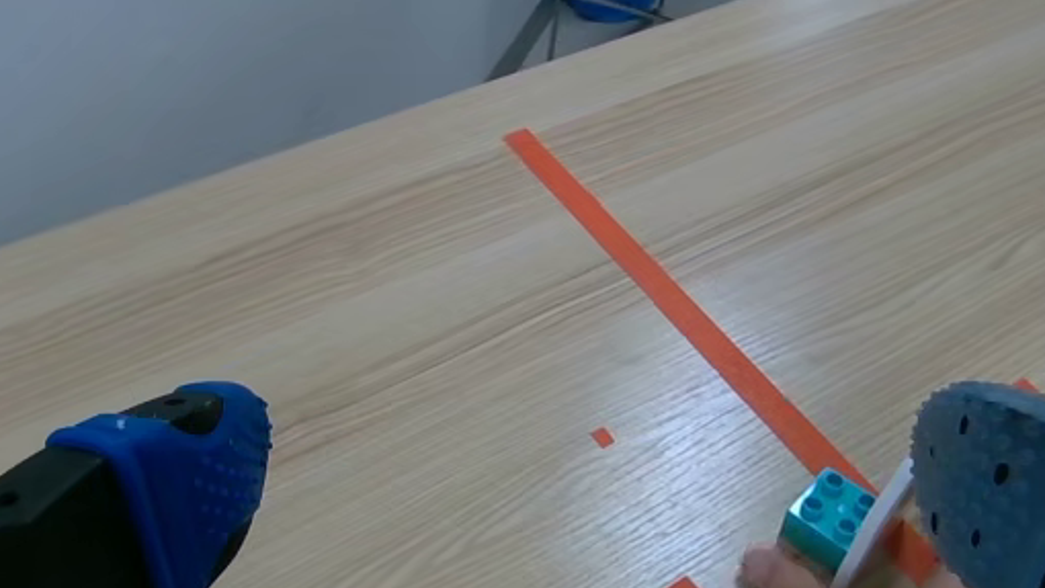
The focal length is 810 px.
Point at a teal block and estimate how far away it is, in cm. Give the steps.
Location: (824, 517)
Edges: (804, 553), (848, 480)
Size in the image = sqrt((848 - 804)^2 + (553 - 480)^2) = 85 px
Actual size: about 3.8 cm
Depth = focal length * actual size / size in the image = 810 * 3.8 / 85 = 36.2 cm
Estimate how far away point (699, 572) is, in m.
0.351
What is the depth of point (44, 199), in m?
0.774
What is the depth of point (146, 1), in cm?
80.7
